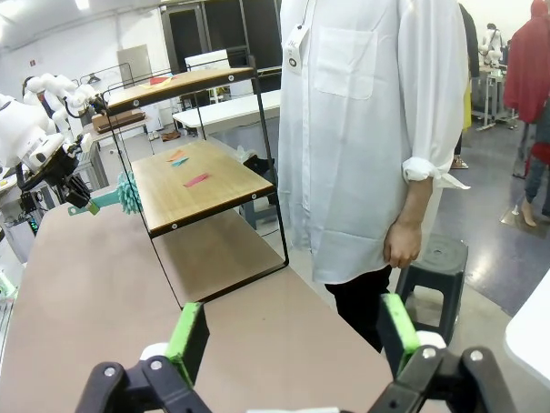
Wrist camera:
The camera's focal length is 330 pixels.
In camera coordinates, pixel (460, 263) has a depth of 1112 mm.
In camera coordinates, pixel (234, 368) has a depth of 402 mm.
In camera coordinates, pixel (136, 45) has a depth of 5313 mm.
